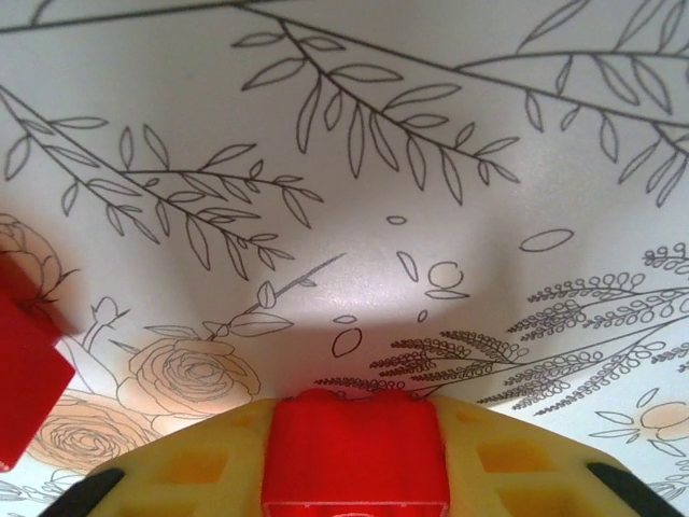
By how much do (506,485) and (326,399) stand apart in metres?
0.040

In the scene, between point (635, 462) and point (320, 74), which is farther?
point (635, 462)

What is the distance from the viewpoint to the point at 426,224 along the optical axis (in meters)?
0.065

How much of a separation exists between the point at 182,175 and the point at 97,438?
0.266 ft

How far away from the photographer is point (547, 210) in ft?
0.207

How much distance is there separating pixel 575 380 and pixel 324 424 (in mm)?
53

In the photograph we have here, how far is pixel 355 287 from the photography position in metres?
0.073

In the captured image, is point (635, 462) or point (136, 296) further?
point (635, 462)

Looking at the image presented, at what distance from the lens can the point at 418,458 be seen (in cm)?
7.4

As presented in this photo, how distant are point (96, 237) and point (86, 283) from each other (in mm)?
11

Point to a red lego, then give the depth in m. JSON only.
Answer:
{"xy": [353, 441], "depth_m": 0.077}

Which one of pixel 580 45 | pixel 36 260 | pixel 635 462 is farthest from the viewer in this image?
pixel 635 462

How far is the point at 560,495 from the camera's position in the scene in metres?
0.057

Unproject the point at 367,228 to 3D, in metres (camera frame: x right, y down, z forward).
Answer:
(0.003, -0.005, 0.066)

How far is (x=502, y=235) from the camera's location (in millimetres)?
66

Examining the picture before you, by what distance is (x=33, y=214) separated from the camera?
0.214 feet

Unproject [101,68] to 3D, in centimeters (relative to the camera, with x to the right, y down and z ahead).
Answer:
(-3.1, -2.4, 5.2)

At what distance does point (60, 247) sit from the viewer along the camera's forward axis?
6.9 cm
